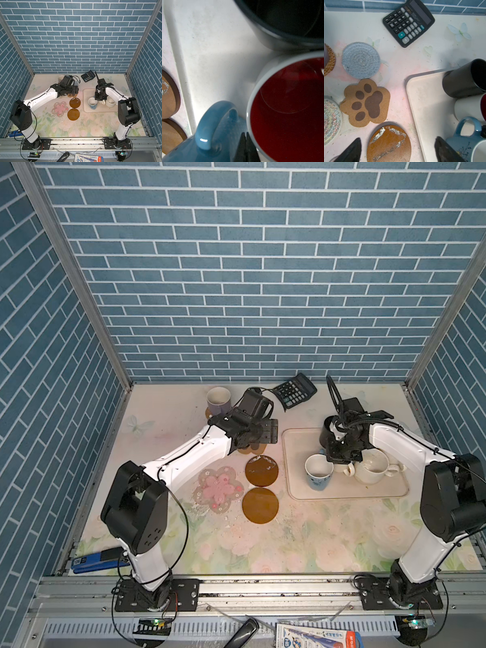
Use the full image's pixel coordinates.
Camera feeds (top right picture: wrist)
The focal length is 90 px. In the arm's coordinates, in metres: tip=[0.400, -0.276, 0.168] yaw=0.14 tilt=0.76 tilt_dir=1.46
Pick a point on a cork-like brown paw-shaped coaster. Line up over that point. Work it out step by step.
Cork-like brown paw-shaped coaster: pixel (366, 102)
Going straight down, the gripper lands at: (383, 125)
Error right in the picture ≈ -0.045 m
Error up in the picture ≈ 0.054 m
Picture right, in the arm's axes = (cos(yaw), sin(yaw)) = (cos(0.14), sin(0.14)) = (0.990, 0.140)
Picture up, in the arm's axes = (-sin(yaw), cos(yaw)) = (-0.140, 0.990)
Move = error right × picture right + error up × picture up = -0.045 × (0.990, 0.140) + 0.054 × (-0.140, 0.990) = (-0.052, 0.047) m
New position = tip + move = (0.400, -0.276) + (-0.052, 0.047) = (0.348, -0.229) m
Length of the move = √((-0.052)² + 0.047²) = 0.070 m
Lined up before moving (within 0.02 m)? 0.070 ≥ 0.02, so no
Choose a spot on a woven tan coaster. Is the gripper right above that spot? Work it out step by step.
Woven tan coaster: pixel (327, 66)
Going straight down, the gripper lands at: (383, 125)
Error right in the picture ≈ -0.150 m
Error up in the picture ≈ 0.140 m
Picture right, in the arm's axes = (cos(yaw), sin(yaw)) = (cos(0.14), sin(0.14)) = (0.990, 0.140)
Picture up, in the arm's axes = (-sin(yaw), cos(yaw)) = (-0.140, 0.990)
Move = error right × picture right + error up × picture up = -0.150 × (0.990, 0.140) + 0.140 × (-0.140, 0.990) = (-0.168, 0.118) m
New position = tip + move = (0.400, -0.276) + (-0.168, 0.118) = (0.232, -0.158) m
Length of the move = √((-0.168)² + 0.118²) = 0.205 m
Lined up (within 0.02 m)? 0.205 ≥ 0.02, so no
